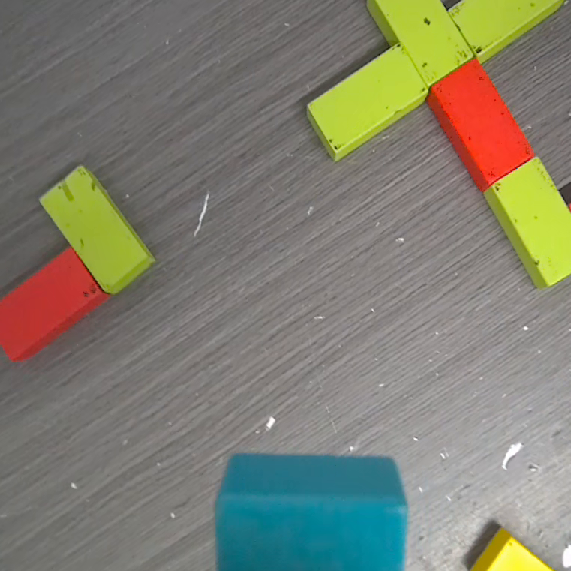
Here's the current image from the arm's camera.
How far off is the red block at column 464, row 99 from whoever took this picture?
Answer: 265 millimeters.
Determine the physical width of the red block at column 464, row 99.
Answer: 34 millimeters.
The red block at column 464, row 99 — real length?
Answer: 58 millimeters.
